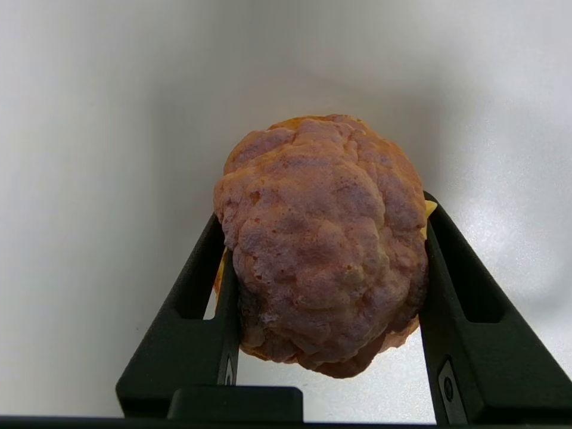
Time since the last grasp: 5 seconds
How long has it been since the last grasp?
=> 5 seconds
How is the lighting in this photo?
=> Soft, with faint shadows
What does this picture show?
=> A bumpy, round, pinkish-brown item that looks like a cream puff sits between the black jaws of a gripper, above a plain pale surface.
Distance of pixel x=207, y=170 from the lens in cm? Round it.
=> approx. 14 centimetres
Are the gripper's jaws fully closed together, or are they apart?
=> Apart, around an object
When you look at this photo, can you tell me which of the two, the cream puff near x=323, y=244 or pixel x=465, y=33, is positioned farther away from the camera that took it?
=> pixel x=465, y=33
